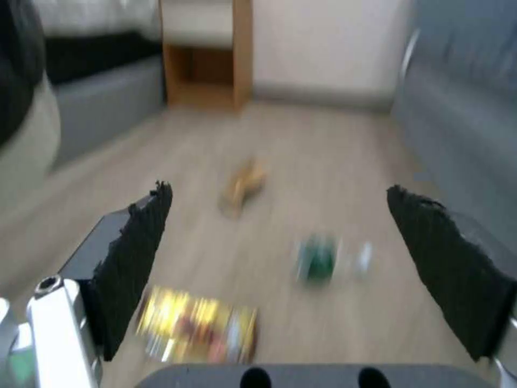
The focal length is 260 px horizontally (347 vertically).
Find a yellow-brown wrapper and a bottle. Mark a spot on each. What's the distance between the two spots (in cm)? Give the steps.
Yellow-brown wrapper: pixel (196, 330), depth: about 45.1 cm
Bottle: pixel (319, 258), depth: about 51.2 cm
Difference across the image: about 24.0 cm
Depth difference = 51.2 - 45.1 = 6.1 cm
Distance = sqrt(difference across the image^2 + depth difference^2) = sqrt(24.0^2 + 6.1^2) = 24.8 cm
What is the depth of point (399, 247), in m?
0.636
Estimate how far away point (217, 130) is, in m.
1.216
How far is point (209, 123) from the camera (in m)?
1.291
